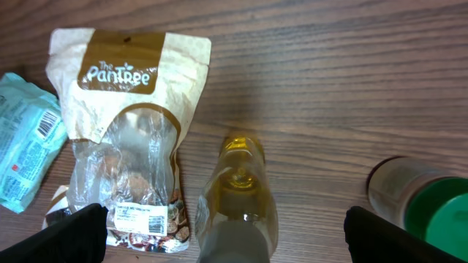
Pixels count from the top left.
Input: What's the spacing between the jaw tips and the bottle at (236, 218)? Tell me briefly.
Output: I'd put it at 0.2 inches.
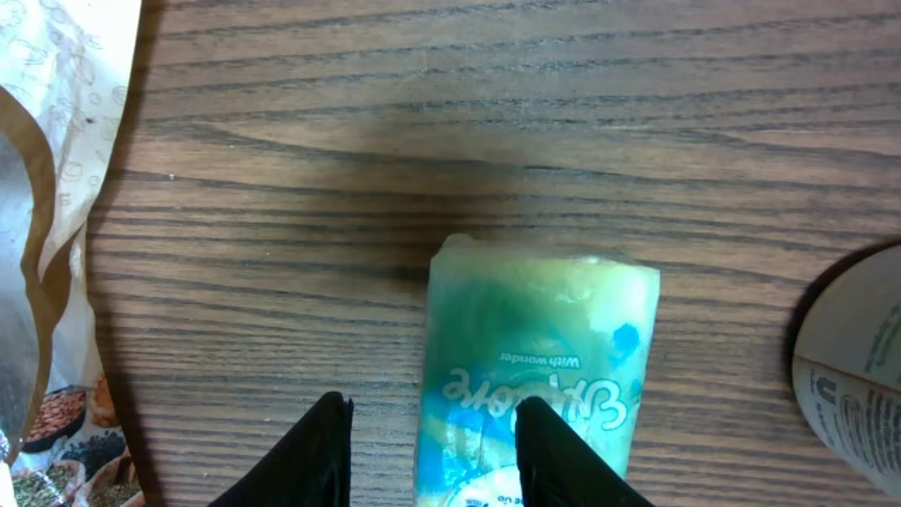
Input: What's the spacing between the jaw tips and the snack pouch at (542, 317)? Tell me briefly.
Output: I'd put it at 1.2 inches.
